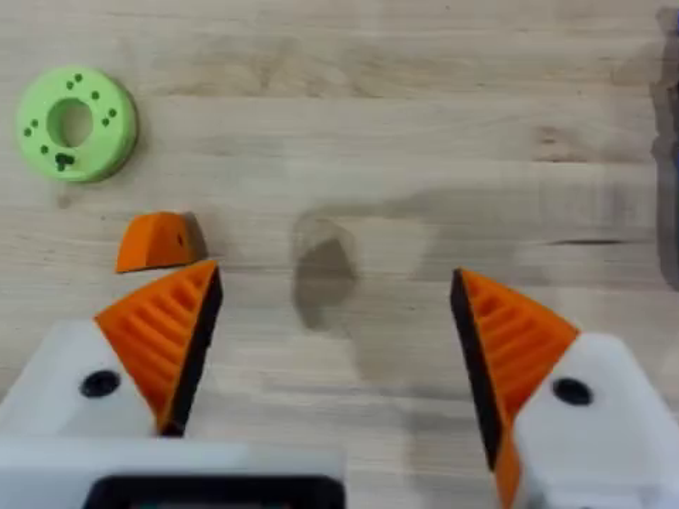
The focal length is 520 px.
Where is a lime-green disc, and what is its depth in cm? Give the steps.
Location: (71, 85)
Edges: (17, 124), (136, 124)
Size in pixels = 136 - 17 = 119 px
Physical size ≈ 9.1 cm
Distance from the camera = focal length · physical size / size in pixels = 520 · 9.1 / 119 = 39.8 cm
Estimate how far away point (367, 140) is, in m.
0.393
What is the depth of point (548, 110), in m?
0.381
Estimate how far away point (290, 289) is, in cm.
39.9
